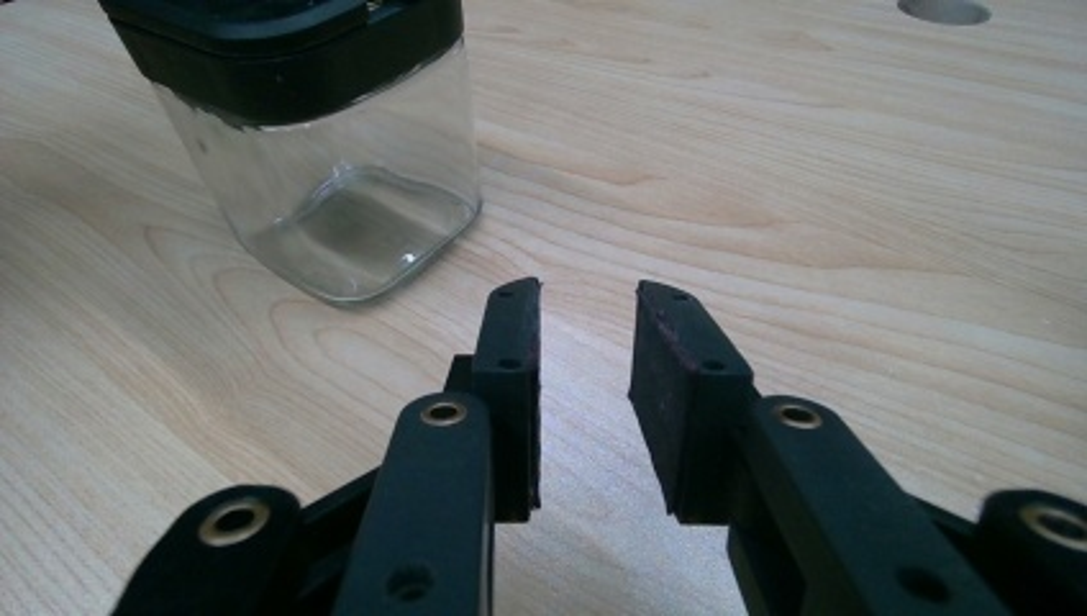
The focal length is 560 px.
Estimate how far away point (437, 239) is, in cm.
19.2
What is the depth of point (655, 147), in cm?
23.8
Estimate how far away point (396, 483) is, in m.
0.059
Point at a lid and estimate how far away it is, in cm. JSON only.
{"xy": [273, 60], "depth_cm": 11.6}
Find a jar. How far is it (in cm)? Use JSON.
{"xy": [314, 91], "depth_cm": 12.3}
